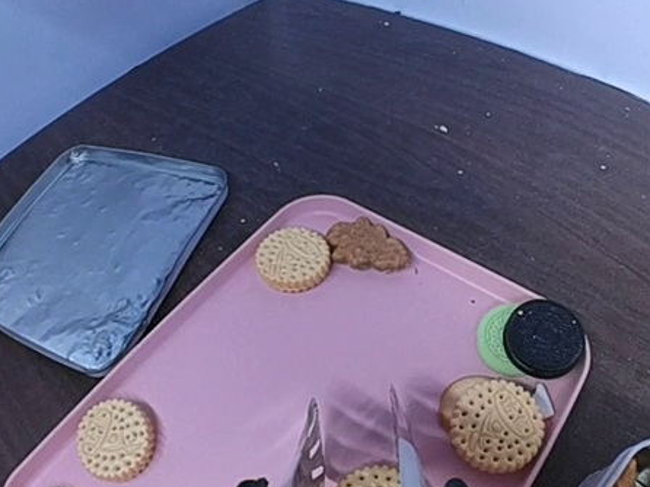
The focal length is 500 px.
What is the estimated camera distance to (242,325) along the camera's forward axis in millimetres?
291

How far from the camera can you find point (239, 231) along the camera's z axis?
1.136 feet

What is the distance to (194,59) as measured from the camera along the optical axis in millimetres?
526

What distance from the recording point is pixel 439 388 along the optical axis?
25.4 cm

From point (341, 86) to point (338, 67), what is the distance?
37 millimetres

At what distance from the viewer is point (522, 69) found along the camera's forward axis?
1.495ft

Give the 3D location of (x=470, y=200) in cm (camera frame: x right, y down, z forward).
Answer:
(10.4, -3.1, 34.4)

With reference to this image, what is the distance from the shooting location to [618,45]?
41.8 centimetres

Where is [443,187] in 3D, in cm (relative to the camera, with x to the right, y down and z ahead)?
(8.7, -4.1, 35.5)

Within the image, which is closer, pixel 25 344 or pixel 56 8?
pixel 25 344

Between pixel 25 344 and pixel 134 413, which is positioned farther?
pixel 25 344

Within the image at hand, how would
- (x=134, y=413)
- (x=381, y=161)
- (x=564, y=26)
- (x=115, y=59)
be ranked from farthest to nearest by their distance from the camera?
1. (x=115, y=59)
2. (x=564, y=26)
3. (x=381, y=161)
4. (x=134, y=413)

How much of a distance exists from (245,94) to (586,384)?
386 millimetres

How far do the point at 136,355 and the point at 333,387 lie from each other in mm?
118

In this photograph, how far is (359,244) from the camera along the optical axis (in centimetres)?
31.0

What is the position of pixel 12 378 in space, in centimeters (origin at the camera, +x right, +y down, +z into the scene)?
(-21.2, 9.1, 28.1)

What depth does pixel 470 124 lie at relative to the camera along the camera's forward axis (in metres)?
0.402

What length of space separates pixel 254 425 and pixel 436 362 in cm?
10.5

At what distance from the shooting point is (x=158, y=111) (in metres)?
0.461

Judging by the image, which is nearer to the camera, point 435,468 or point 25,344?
point 435,468

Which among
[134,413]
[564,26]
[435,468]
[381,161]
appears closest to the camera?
[435,468]

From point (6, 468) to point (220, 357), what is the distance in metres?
0.159

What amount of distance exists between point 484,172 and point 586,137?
0.366 feet
